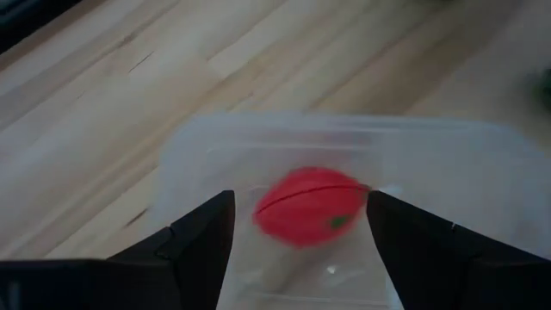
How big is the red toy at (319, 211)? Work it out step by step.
Actual span: about 5.4 cm
Opposite edges: (271, 187), (350, 227)
Span in the image = sqrt((350 - 271)^2 + (227 - 187)^2) = 89 px
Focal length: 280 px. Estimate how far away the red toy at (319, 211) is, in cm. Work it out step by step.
Distance from the camera = focal length * actual span / span in the image = 280 * 5.4 / 89 = 17.0 cm
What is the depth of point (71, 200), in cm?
22.2
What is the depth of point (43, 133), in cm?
23.7
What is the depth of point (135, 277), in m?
0.044
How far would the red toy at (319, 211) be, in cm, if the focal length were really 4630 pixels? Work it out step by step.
Distance from the camera = focal length * actual span / span in the image = 4630 * 5.4 / 89 = 280.9 cm
